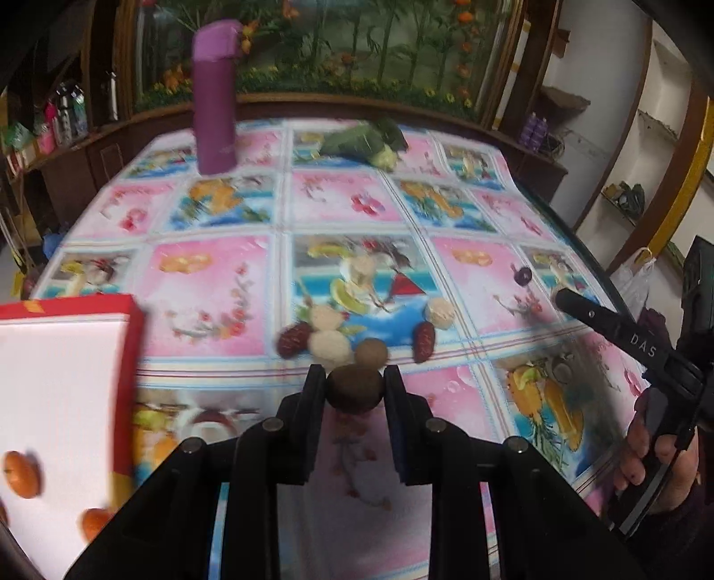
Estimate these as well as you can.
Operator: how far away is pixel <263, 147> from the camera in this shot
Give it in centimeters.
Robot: About 39.4 cm
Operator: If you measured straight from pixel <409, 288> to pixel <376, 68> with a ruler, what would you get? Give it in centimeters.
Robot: About 126.5 cm
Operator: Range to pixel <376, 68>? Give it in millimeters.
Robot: About 923 mm
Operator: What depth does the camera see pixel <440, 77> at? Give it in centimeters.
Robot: About 96.8 cm
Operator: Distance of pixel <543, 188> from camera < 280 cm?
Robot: Yes
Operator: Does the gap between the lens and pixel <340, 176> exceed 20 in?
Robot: No
